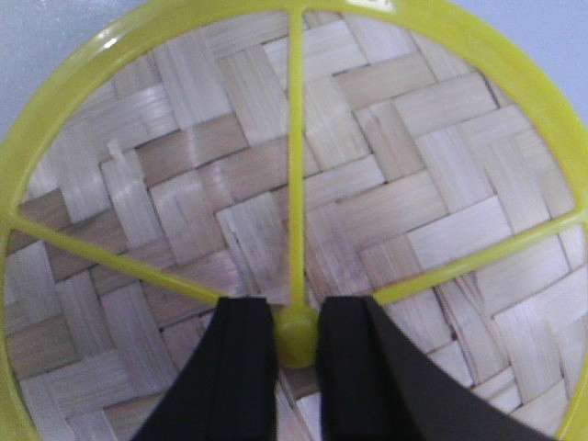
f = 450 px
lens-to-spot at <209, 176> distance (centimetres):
13.5
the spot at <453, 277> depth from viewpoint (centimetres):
13.5
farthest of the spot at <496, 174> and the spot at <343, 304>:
spot at <496, 174>
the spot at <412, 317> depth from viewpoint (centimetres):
13.4
